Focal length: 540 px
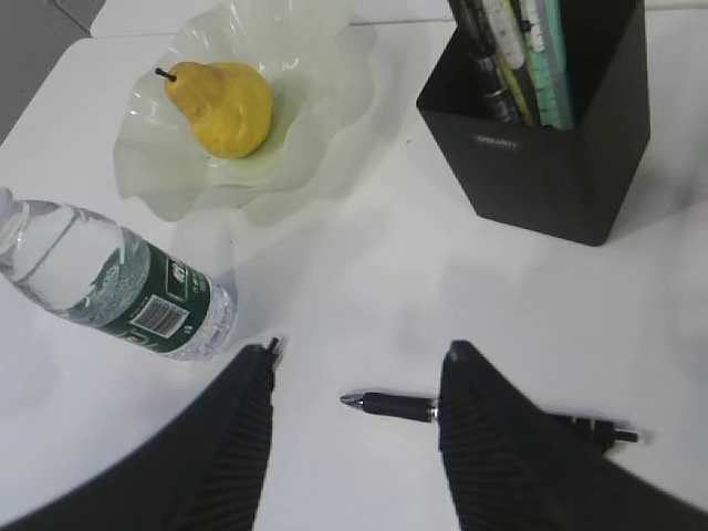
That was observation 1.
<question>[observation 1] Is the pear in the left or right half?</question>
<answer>left</answer>
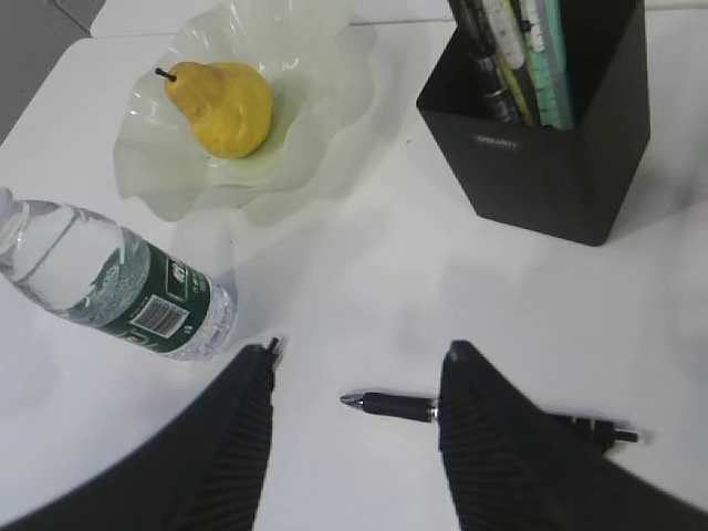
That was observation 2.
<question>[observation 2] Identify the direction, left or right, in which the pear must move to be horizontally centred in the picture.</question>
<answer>right</answer>
